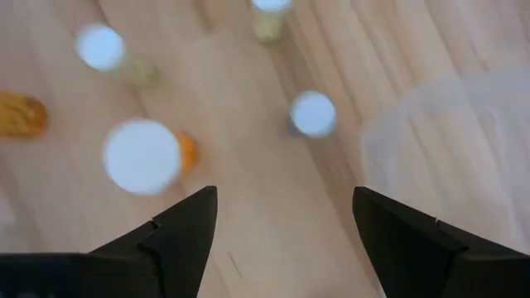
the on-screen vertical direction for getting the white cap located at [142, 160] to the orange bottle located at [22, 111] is up
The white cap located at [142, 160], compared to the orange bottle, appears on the right side in the image.
